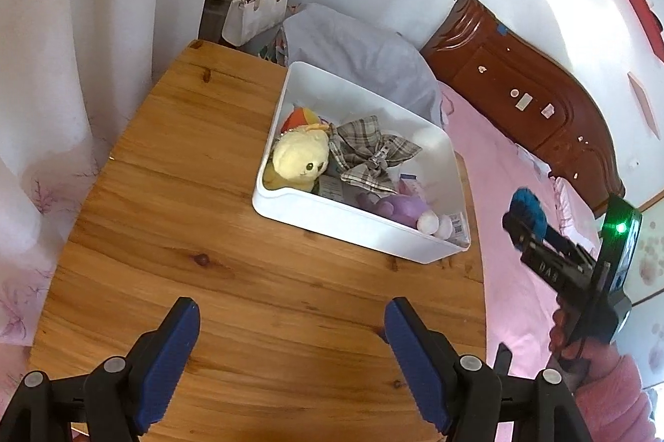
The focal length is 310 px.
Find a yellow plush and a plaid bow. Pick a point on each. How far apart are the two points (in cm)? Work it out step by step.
Yellow plush: at (301, 153), depth ≈ 35.0 cm
Plaid bow: at (364, 153), depth ≈ 41.4 cm
Offset in the image plane ≈ 9.4 cm
Depth offset = 41.4 - 35.0 = 6.4 cm
Straight-line distance = √(offset in the image plane² + depth offset²) = √(9.4² + 6.4²) = 11.4 cm
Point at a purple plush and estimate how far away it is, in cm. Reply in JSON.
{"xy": [403, 209], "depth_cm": 40.1}
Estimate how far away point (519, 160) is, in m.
1.004
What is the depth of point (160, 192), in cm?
36.1
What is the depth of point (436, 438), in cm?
32.5
